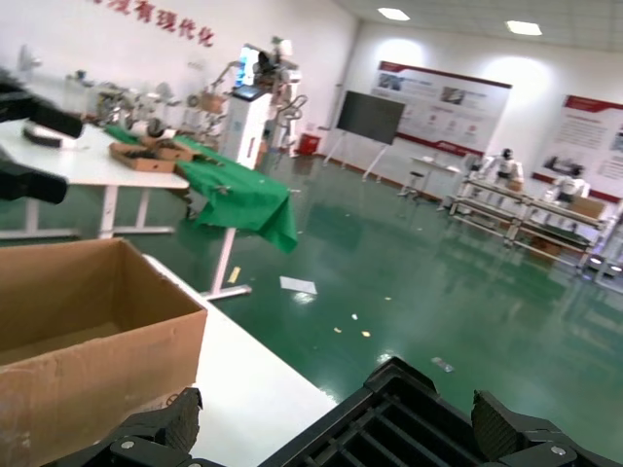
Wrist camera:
measured depth of the box seen at (88, 331) (centimeters) = 63
depth at the spot at (245, 349) (centimeters) = 71
farther target (the spot at (466, 325), the spot at (308, 55)) = spot at (308, 55)
nearest to cam (the spot at (46, 136)|the spot at (462, 137)) = spot at (46, 136)
